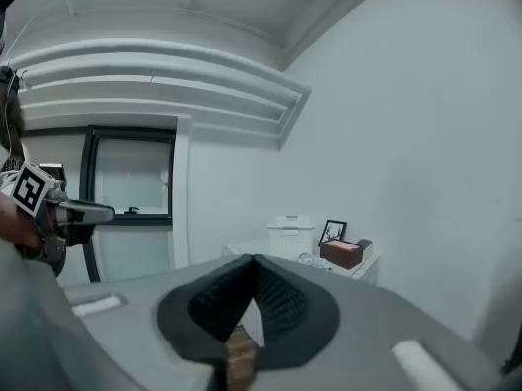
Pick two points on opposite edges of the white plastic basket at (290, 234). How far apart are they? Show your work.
Real span ≈ 22.2 cm
Opposite edges: (269, 238), (312, 238)
Span in the image = 312 − 269 = 43 px
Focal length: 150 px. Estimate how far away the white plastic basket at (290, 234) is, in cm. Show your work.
Distance = focal length × real span ÷ span in the image = 150 × 22.2 ÷ 43 = 77.4 cm
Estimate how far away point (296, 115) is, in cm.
137.8
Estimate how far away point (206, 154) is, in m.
1.30
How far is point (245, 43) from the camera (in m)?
1.45
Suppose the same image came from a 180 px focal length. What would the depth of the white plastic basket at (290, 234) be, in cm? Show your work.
Distance = focal length × real span ÷ span in the image = 180 × 22.2 ÷ 43 = 92.9 cm
